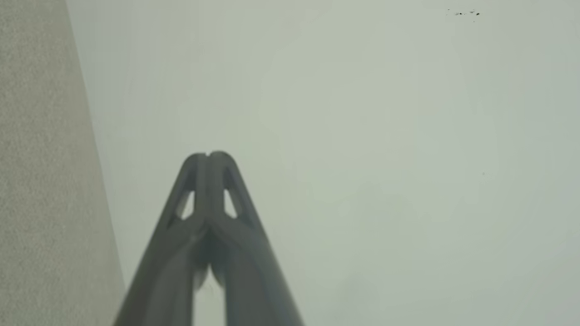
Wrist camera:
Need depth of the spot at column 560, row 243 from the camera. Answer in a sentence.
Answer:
The distance from the camera to the spot at column 560, row 243 comes out to 0.751 m.
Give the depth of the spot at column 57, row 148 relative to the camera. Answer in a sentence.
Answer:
The camera sees the spot at column 57, row 148 at a depth of 0.281 m.
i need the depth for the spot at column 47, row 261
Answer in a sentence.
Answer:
Looking through the camera, the spot at column 47, row 261 is about 0.274 m away.
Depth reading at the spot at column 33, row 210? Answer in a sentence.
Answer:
The z-distance from the camera to the spot at column 33, row 210 is 0.252 m.
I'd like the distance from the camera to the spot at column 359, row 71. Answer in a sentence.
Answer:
Relative to the camera, the spot at column 359, row 71 sits at a depth of 0.588 m.
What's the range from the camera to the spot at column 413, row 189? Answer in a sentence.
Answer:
The depth of the spot at column 413, row 189 is 0.687 m.
